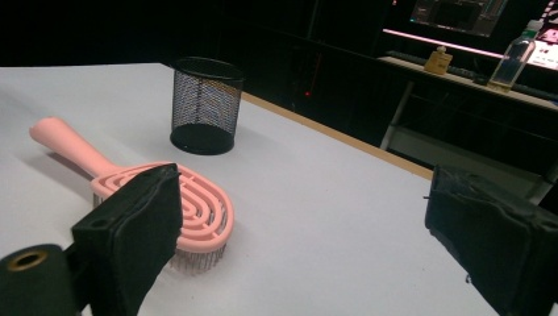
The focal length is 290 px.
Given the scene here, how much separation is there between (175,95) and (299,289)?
24.8cm

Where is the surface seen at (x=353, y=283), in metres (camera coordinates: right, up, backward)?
(0.060, -0.099, -0.226)

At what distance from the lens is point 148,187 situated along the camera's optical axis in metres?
0.075

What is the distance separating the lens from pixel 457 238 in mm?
78

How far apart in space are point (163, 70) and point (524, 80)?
1523 mm

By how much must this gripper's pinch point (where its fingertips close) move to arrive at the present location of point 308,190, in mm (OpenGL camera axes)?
(27, -28, -220)

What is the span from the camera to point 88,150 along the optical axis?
0.840ft

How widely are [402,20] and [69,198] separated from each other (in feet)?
5.351

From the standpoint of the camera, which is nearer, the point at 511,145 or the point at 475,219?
the point at 475,219

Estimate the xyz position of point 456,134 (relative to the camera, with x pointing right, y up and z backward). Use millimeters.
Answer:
(969, 130, -1544)

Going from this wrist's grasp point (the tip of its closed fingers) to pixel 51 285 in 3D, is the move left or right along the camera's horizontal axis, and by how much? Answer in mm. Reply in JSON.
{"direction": "left", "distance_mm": 48}

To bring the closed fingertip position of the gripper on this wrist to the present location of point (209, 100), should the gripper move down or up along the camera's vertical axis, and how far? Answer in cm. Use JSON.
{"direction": "up", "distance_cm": 7.4}

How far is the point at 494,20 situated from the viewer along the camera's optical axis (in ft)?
4.220

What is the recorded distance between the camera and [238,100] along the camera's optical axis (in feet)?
1.159

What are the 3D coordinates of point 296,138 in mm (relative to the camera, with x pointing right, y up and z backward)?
(30, 32, -457)

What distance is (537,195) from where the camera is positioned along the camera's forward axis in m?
1.338

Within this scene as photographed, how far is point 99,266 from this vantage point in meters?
0.058

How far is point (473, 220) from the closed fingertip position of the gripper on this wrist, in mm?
58

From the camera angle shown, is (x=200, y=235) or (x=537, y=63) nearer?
(x=200, y=235)

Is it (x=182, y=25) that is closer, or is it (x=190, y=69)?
(x=190, y=69)

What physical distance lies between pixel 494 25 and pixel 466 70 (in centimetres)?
22.6

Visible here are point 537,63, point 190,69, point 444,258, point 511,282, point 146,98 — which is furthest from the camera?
point 537,63

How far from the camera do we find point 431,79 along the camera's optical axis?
1.027m

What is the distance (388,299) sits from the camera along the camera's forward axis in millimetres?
220

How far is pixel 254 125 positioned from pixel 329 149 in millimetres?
127

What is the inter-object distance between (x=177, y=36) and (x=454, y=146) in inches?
59.59

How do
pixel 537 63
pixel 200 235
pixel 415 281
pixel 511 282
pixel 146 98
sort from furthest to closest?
pixel 537 63, pixel 146 98, pixel 415 281, pixel 200 235, pixel 511 282
